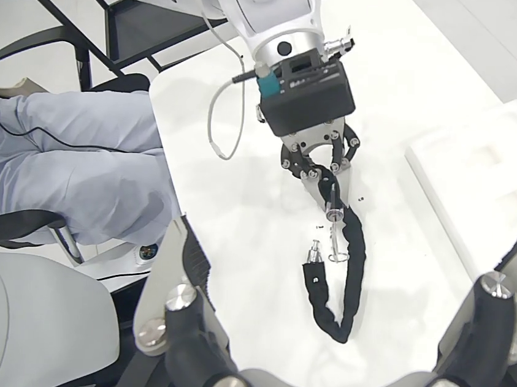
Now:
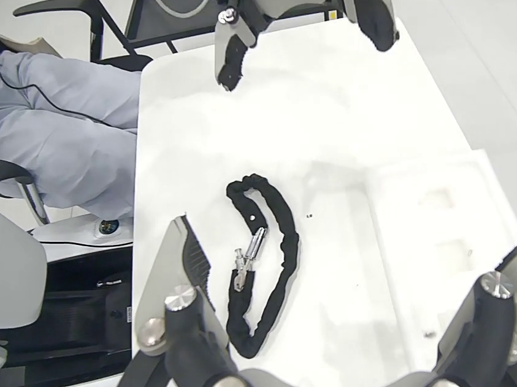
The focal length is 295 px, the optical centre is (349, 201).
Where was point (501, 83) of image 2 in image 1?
[492, 29]
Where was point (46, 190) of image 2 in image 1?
[79, 229]
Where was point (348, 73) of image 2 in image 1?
[359, 49]
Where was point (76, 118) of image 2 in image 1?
[90, 151]
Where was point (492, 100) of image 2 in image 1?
[486, 48]
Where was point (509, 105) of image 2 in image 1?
[504, 50]
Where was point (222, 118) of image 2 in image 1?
[246, 120]
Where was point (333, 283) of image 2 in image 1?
[402, 257]
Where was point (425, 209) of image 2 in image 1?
[475, 168]
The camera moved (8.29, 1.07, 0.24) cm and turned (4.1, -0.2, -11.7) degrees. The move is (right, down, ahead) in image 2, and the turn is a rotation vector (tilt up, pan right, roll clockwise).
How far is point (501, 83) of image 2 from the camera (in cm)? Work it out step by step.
Match in image 1: (492, 29)
Lens distortion: too large to triangulate
Depth ≈ 136.7 cm
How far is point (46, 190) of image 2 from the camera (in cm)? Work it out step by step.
Match in image 1: (79, 229)
Lens distortion: too large to triangulate
Depth ≈ 63.4 cm
